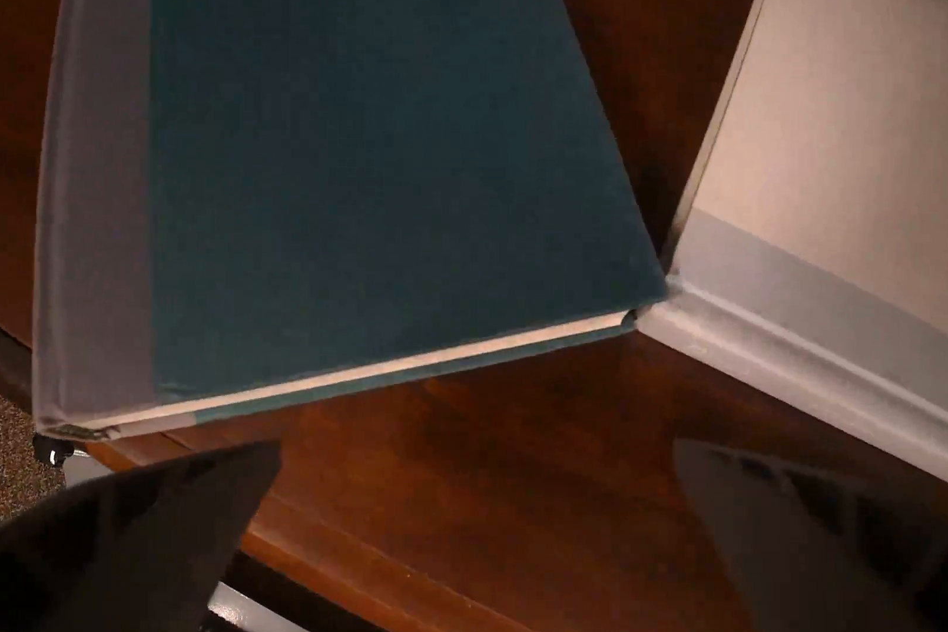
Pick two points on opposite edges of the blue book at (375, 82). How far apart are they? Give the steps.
Actual span ~ 15.7 cm
Opposite edges: (43, 150), (576, 42)
Span in the image = sqrt((576 - 43)**2 + (150 - 42)**2) = 544 px
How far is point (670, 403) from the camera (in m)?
0.166
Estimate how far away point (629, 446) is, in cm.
16.1
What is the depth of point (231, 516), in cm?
9.2
